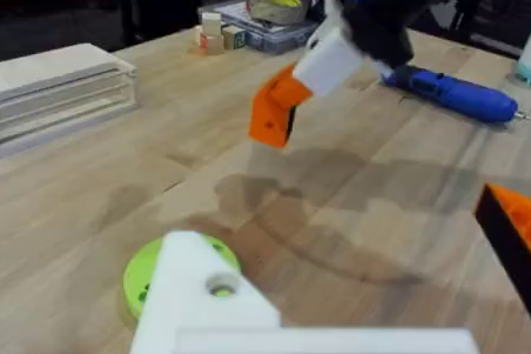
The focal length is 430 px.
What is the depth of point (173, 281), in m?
0.116
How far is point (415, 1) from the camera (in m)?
0.301
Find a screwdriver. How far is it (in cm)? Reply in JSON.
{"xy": [455, 92], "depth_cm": 62.8}
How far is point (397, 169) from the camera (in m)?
0.505
